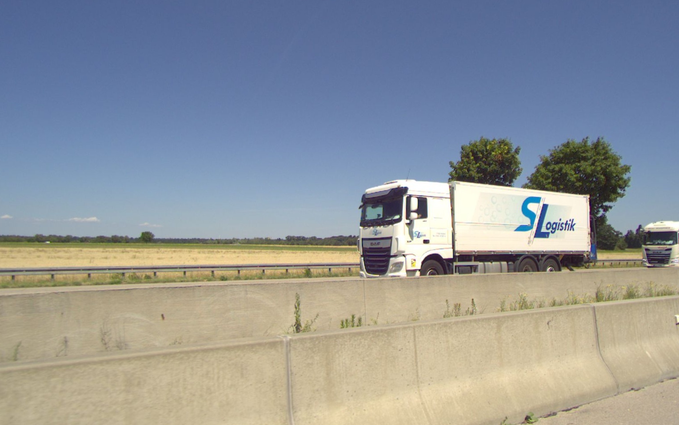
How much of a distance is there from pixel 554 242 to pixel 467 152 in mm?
17545

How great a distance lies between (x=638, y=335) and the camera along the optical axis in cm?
507

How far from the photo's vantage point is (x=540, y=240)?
56.0 feet

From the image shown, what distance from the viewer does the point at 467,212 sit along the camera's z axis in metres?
15.1

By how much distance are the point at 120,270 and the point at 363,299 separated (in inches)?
794

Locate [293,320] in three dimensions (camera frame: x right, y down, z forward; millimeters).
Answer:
(-558, 1247, 5198)

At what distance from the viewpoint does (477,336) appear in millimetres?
3670

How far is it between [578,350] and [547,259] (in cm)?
1409

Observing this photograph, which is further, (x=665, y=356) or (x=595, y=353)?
(x=665, y=356)

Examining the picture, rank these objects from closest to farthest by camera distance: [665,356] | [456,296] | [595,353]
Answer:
[595,353]
[665,356]
[456,296]

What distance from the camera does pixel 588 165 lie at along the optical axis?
39893 millimetres

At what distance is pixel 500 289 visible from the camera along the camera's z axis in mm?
7146

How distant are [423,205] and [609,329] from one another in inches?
494

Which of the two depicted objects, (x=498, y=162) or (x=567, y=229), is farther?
(x=498, y=162)

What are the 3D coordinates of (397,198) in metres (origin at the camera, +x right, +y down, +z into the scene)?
(2.16, -0.50, 16.39)

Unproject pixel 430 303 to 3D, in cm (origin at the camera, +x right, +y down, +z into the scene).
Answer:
(133, 127, 632)

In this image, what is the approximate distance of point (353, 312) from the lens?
18.4ft

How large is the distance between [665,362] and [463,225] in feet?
33.3

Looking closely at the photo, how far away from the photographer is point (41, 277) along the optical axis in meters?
19.9

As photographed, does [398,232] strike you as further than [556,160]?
No

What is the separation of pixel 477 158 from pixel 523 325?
32020 mm

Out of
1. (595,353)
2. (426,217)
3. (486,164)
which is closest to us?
(595,353)

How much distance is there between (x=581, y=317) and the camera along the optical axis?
451 centimetres
